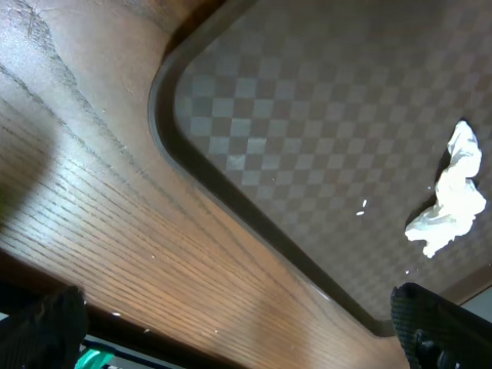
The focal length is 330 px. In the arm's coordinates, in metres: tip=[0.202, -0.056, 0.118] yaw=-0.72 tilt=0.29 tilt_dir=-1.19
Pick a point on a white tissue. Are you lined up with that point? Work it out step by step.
White tissue: at (444, 221)
Where the gripper would land: (179, 126)
Error right in the image ~ 0.216 m
Error up in the image ~ -0.101 m
Image right, in the arm's axes = (cos(yaw), sin(yaw)) = (cos(-0.72), sin(-0.72)) = (0.752, -0.659)
Image up, in the arm's axes = (-sin(yaw), cos(yaw)) = (0.659, 0.752)
Move = error right * image right + error up * image up = 0.216 * (0.752, -0.659) + (-0.101) * (0.659, 0.752) = (0.096, -0.218) m
Goal = tip + move = (0.202, -0.056) + (0.096, -0.218) = (0.298, -0.274) m
Distance to move = sqrt(0.096**2 + (-0.218)**2) = 0.238 m
Lined up (within 0.02 m)? 0.238 >= 0.02, so no
